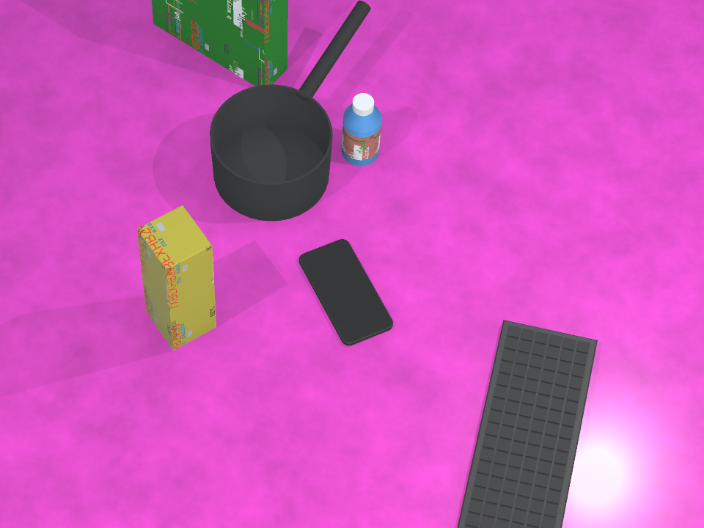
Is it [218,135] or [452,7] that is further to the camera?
[452,7]

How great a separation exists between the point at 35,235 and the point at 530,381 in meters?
0.713

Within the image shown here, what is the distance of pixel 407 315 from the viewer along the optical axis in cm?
266.5

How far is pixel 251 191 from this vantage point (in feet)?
8.785

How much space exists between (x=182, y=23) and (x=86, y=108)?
0.190 m

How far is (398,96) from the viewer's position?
112.62 inches

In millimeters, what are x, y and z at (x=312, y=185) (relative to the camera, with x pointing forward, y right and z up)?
(2702, -55, 108)

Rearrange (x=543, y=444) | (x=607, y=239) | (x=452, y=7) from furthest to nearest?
(x=452, y=7)
(x=607, y=239)
(x=543, y=444)

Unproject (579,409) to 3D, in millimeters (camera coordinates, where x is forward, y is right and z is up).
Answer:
(2582, 301, -192)

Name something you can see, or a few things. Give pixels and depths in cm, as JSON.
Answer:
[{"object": "pot", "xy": [278, 141], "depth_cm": 280.6}, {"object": "bottle", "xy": [361, 131], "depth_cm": 272.3}]

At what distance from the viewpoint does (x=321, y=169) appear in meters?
2.692

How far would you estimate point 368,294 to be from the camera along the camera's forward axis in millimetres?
2671

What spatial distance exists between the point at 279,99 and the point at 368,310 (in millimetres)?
340

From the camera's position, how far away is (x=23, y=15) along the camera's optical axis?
2916mm

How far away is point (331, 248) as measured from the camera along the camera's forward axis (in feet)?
8.885

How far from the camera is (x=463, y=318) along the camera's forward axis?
2.666 m

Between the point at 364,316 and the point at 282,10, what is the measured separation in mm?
453

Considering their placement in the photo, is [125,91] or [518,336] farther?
[125,91]
